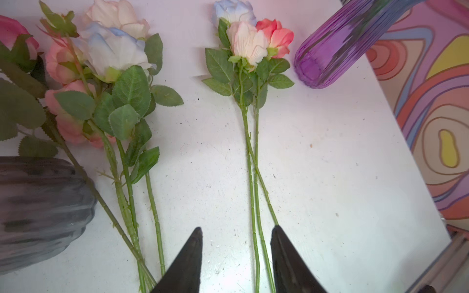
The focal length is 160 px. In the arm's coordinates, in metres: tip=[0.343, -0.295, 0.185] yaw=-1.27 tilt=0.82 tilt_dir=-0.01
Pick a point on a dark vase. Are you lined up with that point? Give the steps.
Dark vase: pixel (47, 202)
Going straight down, the gripper lands at: (198, 214)
Offset right in the picture ~ -0.139 m
Offset up in the picture ~ 0.018 m
Picture right, in the arm's axes = (cos(yaw), sin(yaw)) = (cos(-1.27), sin(-1.27)) = (0.296, -0.955)
Picture up, in the arm's axes = (-sin(yaw), cos(yaw)) = (0.955, 0.296)
Move = offset right * picture right + offset up * picture up = -0.139 * (0.296, -0.955) + 0.018 * (0.955, 0.296) = (-0.024, 0.138) m
Target = tip + move = (0.343, -0.295) + (-0.024, 0.138) = (0.319, -0.157) m
Length of the move = sqrt((-0.024)**2 + 0.138**2) = 0.140 m
Lined up (within 0.02 m)? 0.140 >= 0.02, so no
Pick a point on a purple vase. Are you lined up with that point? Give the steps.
Purple vase: pixel (344, 38)
Going straight down, the gripper lands at: (198, 214)
Offset right in the picture ~ 0.224 m
Offset up in the picture ~ 0.276 m
Picture right, in the arm's axes = (cos(yaw), sin(yaw)) = (cos(-1.27), sin(-1.27)) = (0.296, -0.955)
Picture up, in the arm's axes = (-sin(yaw), cos(yaw)) = (0.955, 0.296)
Move = offset right * picture right + offset up * picture up = 0.224 * (0.296, -0.955) + 0.276 * (0.955, 0.296) = (0.330, -0.132) m
Target = tip + move = (0.343, -0.295) + (0.330, -0.132) = (0.673, -0.427) m
Length of the move = sqrt(0.330**2 + (-0.132)**2) = 0.355 m
Lined up (within 0.02 m)? 0.355 >= 0.02, so no
